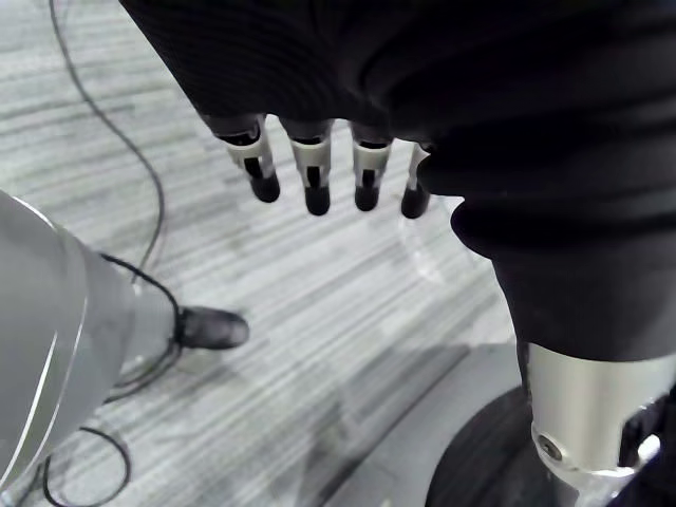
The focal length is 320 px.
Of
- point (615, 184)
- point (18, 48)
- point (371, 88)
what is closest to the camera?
point (615, 184)

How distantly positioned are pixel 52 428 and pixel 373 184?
0.749ft

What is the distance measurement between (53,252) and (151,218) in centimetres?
39.6

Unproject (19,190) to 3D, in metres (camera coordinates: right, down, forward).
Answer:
(-0.491, -0.112, 0.474)

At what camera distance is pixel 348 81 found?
0.247 feet

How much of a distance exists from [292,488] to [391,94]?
65.4 cm

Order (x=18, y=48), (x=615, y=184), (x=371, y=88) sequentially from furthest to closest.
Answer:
(x=18, y=48) > (x=371, y=88) > (x=615, y=184)

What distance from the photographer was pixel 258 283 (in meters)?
0.595

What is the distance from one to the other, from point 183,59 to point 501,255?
0.308ft

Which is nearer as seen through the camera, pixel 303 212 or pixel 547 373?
pixel 547 373

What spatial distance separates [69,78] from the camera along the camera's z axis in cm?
53.1

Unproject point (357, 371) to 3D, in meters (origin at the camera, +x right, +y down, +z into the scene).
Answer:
(0.021, 0.215, 0.646)

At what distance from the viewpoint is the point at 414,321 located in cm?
73.0

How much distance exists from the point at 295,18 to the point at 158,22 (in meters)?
0.034

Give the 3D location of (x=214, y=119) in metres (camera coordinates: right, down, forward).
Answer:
(-0.048, -0.053, 0.117)

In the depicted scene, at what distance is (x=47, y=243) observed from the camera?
0.603 ft

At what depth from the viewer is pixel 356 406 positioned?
63.1 centimetres

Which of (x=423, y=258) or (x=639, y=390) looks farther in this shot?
(x=423, y=258)

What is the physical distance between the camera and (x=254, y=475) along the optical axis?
0.533 meters

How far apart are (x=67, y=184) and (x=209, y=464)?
49.7 centimetres

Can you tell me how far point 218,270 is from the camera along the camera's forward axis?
570 millimetres

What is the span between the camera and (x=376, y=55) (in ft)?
0.198

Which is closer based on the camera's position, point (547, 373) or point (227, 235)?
point (547, 373)
